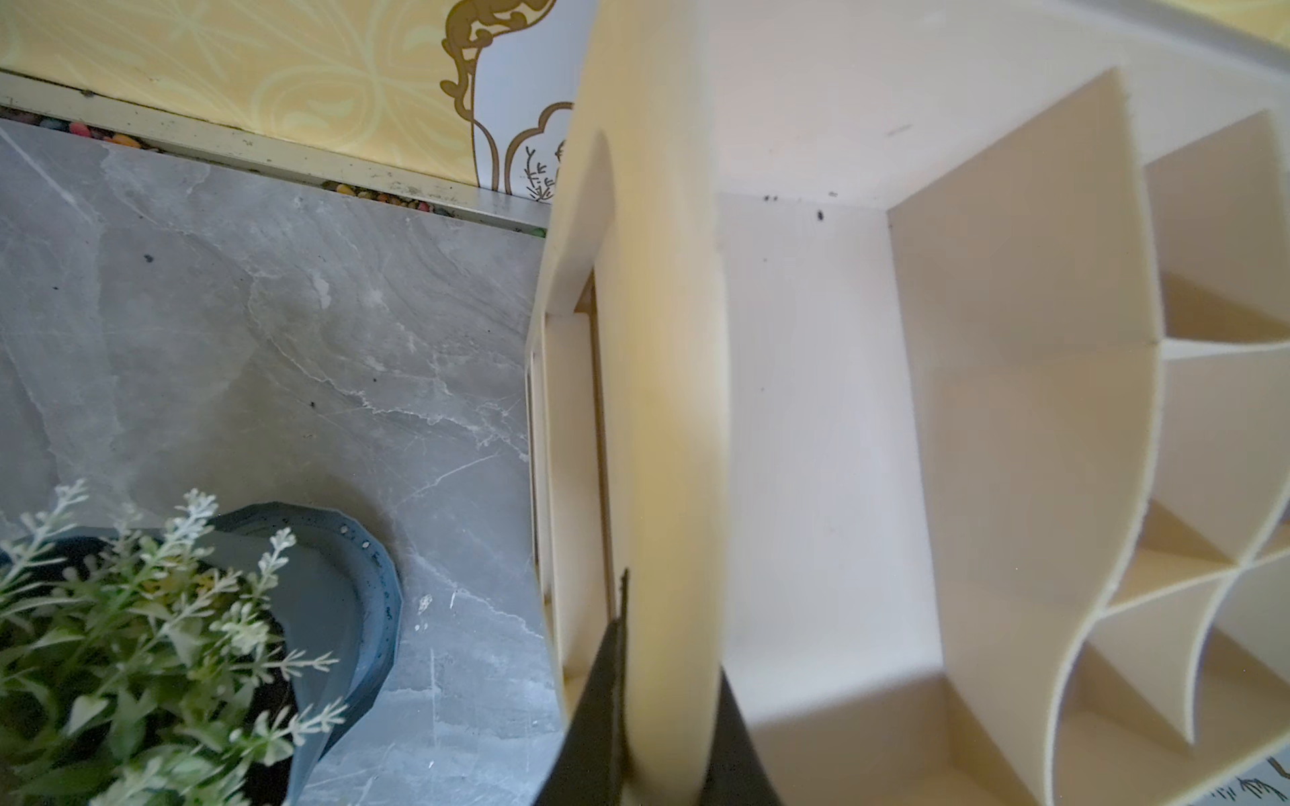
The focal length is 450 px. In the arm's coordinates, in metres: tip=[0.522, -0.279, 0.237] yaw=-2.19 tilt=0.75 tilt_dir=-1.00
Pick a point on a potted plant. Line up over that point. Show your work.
Potted plant: pixel (154, 669)
Where the gripper would land: (538, 542)
Error right in the image ≈ -0.123 m
Error up in the image ≈ -0.018 m
Image right, in the arm's axes = (cos(yaw), sin(yaw)) = (cos(-2.19), sin(-2.19)) = (-0.580, -0.814)
Image up, in the arm's axes = (-sin(yaw), cos(yaw)) = (0.814, -0.580)
Move = error right × image right + error up × image up = -0.123 × (-0.580, -0.814) + (-0.018) × (0.814, -0.580) = (0.057, 0.111) m
Target = tip + move = (0.522, -0.279) + (0.057, 0.111) = (0.579, -0.168) m
Length of the move = √(0.057² + 0.111²) = 0.125 m
Already lined up (within 0.02 m)? 0.125 ≥ 0.02, so no
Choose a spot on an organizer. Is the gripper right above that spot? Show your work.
Organizer: pixel (826, 354)
Where the gripper would land: (538, 542)
Error right in the image ≈ 0.070 m
Error up in the image ≈ 0.073 m
Image right, in the arm's axes = (cos(yaw), sin(yaw)) = (cos(-2.19), sin(-2.19)) = (-0.580, -0.814)
Image up, in the arm's axes = (-sin(yaw), cos(yaw)) = (0.814, -0.580)
Move = error right × image right + error up × image up = 0.070 × (-0.580, -0.814) + 0.073 × (0.814, -0.580) = (0.019, -0.099) m
Target = tip + move = (0.522, -0.279) + (0.019, -0.099) = (0.541, -0.378) m
Length of the move = √(0.019² + (-0.099)²) = 0.101 m
Lined up (within 0.02 m)? 0.101 ≥ 0.02, so no
